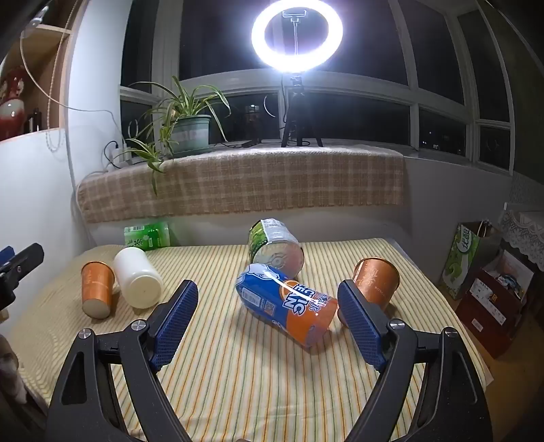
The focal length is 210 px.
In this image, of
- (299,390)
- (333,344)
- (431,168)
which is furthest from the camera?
(431,168)

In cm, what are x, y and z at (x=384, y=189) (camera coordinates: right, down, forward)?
(27.7, -8.8, 44.0)

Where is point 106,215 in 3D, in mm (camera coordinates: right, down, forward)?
(-471, -32, 477)

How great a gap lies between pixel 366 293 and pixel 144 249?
1.519ft

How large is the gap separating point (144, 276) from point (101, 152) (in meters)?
0.631

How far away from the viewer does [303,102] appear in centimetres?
47.0

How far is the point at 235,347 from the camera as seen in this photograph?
0.219m

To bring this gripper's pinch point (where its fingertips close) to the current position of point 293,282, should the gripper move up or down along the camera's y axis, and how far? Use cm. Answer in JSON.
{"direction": "down", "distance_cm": 3.1}

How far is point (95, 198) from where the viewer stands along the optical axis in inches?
17.89

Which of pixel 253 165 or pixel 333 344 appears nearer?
pixel 333 344

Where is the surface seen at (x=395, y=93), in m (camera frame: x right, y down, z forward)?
(0.812, -0.843, 0.950)

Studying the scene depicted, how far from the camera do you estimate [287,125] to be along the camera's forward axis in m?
0.485

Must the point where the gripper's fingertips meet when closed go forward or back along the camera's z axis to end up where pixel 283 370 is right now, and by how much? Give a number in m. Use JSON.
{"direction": "forward", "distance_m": 0.060}

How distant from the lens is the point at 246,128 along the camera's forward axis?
44.34 inches

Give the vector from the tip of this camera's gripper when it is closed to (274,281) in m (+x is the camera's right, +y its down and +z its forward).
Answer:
(0.007, 0.029, 0.113)

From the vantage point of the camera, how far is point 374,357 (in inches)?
2.46

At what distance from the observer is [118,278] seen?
26.1 cm

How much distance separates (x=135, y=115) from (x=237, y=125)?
591 mm

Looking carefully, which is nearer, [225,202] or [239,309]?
[239,309]

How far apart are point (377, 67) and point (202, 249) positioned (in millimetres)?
1439

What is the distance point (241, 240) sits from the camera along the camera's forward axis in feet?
1.636

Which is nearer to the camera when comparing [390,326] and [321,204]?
[390,326]

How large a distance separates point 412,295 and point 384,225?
0.860 feet

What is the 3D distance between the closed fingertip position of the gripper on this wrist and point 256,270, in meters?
0.135

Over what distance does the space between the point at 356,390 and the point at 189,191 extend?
479 millimetres

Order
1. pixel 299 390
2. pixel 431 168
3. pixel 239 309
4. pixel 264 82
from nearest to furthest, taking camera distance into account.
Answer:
pixel 299 390 → pixel 239 309 → pixel 431 168 → pixel 264 82

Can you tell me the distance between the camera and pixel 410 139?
3.549 ft
